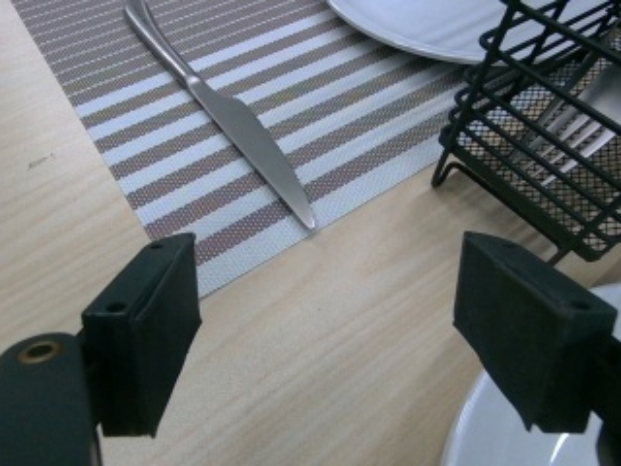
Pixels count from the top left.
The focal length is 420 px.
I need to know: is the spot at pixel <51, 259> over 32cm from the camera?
no
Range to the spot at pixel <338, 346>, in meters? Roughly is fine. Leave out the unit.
0.17
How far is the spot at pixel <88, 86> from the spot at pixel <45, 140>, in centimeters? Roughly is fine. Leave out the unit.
5
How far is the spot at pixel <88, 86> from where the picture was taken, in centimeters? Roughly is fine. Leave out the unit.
25
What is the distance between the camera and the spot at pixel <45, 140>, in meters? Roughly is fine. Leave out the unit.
0.22
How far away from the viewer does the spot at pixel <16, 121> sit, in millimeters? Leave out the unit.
233
